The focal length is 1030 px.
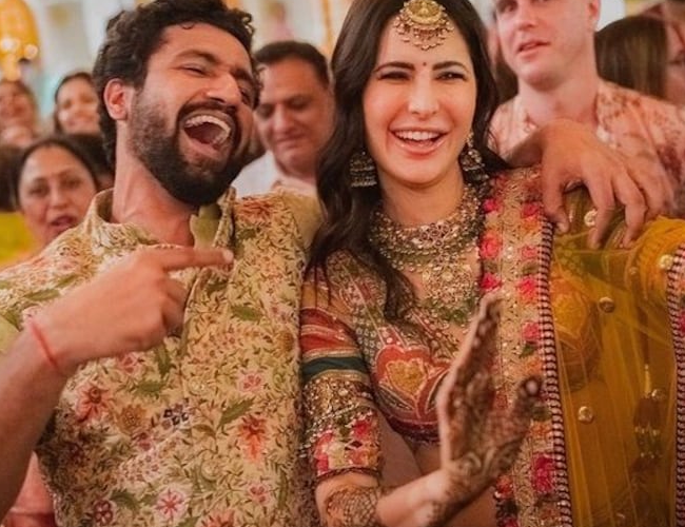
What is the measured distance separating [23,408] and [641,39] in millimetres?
1486

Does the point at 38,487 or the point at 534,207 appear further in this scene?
the point at 38,487

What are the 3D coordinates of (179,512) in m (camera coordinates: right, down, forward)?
(-0.23, 0.35, 1.46)

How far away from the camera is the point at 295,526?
4.99ft

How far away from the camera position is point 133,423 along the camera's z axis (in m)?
1.48

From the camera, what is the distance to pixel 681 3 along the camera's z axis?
83.5 inches

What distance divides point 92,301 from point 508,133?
46.5 inches

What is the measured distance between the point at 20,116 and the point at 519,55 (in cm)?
127

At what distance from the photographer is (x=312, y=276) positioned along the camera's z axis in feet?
5.35

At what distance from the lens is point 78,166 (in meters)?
2.38

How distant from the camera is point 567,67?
2.14 metres

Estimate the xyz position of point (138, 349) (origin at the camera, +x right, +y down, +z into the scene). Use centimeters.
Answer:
(-26, 11, 130)

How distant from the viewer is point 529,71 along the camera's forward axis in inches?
84.6

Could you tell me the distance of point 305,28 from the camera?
2.38m

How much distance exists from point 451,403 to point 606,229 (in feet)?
1.62

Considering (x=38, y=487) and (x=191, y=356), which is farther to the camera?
(x=38, y=487)

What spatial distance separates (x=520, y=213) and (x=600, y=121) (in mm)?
679

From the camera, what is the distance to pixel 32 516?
2.23 metres

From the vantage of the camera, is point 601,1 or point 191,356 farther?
point 601,1

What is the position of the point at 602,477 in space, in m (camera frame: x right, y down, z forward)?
(0.37, 0.31, 1.47)

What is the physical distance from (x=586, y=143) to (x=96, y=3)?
144 centimetres
